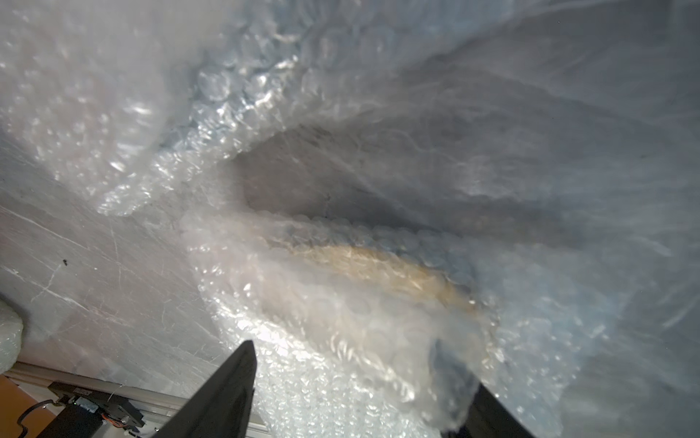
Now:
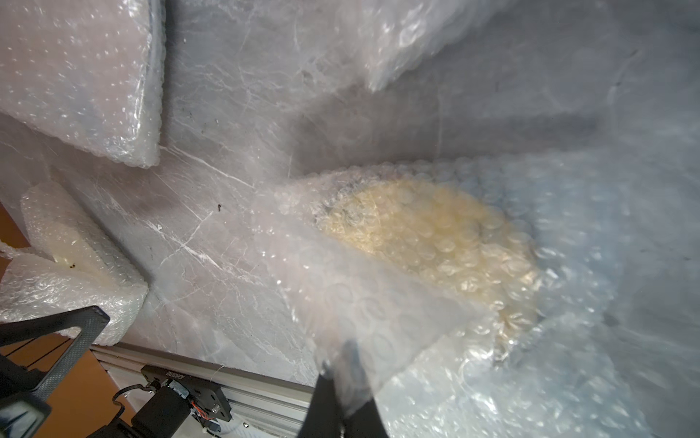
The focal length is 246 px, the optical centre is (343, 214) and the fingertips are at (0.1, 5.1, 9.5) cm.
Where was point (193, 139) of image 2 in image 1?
[15, 202]
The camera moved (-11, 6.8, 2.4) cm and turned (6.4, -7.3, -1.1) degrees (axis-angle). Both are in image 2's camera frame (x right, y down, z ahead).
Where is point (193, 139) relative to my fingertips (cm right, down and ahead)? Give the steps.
Same point in image 1: (15, 202)
Lens distortion: small
Corrected for the turn = (15, 202) rotated by (-6.4, 7.3, 1.1) degrees = (90, 224)
Parallax in x = 90 - 193 = -103 px
Pixels from centre = 90 - 343 = -253 px
Depth = (focal length * move right - pixels from centre * move ahead) / parallax = (246 * (-11) - (-253) * 2.4) / (-103) = (-2706 - (-607.2)) / (-103) = -2098.8 / (-103) = 20.4 cm
Right of the camera ≈ -12.5 cm
Down from the camera ≈ -5.8 cm
From the fingertips = (right, down, depth) - fingertips = (-12.5, -5.8, 20.4) - (0.1, 5.1, 9.5) = (-12.6, -10.9, 10.9) cm
Between the fingers? no
